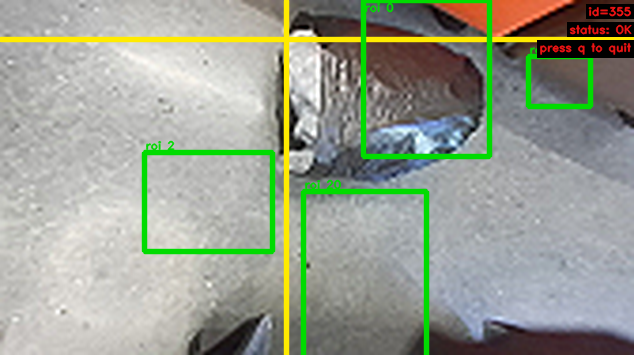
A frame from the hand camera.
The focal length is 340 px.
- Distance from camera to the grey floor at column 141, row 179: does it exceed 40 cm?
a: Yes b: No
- a
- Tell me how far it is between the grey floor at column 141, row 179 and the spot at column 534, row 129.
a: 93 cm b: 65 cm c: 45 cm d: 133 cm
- a
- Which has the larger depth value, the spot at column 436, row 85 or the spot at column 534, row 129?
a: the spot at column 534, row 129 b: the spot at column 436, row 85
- a
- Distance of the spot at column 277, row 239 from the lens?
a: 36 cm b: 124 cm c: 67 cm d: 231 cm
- c
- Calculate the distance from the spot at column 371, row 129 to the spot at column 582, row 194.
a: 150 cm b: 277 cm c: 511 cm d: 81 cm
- d
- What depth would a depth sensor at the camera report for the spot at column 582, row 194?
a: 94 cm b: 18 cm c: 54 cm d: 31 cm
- a
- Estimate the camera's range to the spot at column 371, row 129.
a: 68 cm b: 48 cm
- b
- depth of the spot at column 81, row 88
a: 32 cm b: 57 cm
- b
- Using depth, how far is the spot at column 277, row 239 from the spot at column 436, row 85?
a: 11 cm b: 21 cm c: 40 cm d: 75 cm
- c
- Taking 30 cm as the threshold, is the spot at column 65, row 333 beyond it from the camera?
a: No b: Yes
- b
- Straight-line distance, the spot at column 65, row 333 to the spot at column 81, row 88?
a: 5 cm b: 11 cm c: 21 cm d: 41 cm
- d
